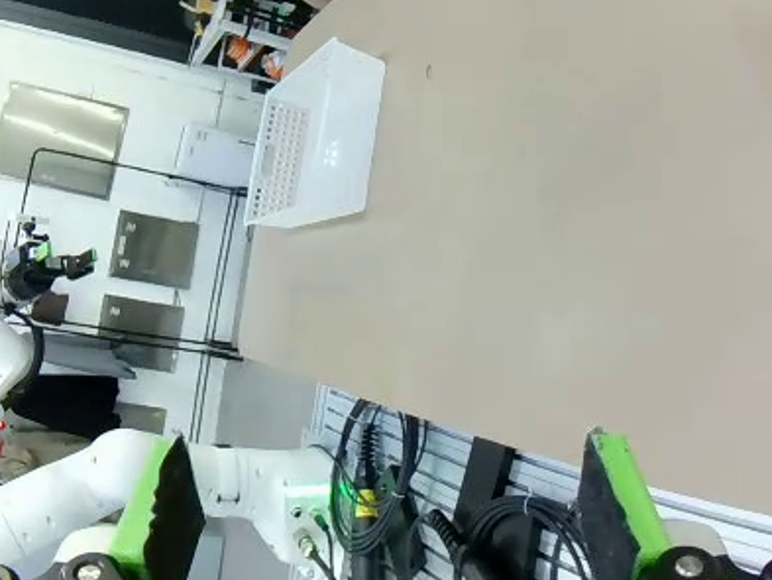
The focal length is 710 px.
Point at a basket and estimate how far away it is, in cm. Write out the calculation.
Pixel: (323, 140)
Opposite edges: (303, 224), (329, 42)
Apparent span = √((329 - 303)² + (224 - 42)²) = 184 px
Actual span ≈ 24.0 cm
Depth = focal length · actual span / apparent span = 710 · 24.0 / 184 = 92.6 cm
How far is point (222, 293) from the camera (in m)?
4.41
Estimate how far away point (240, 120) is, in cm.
453.5
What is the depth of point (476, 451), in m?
0.76
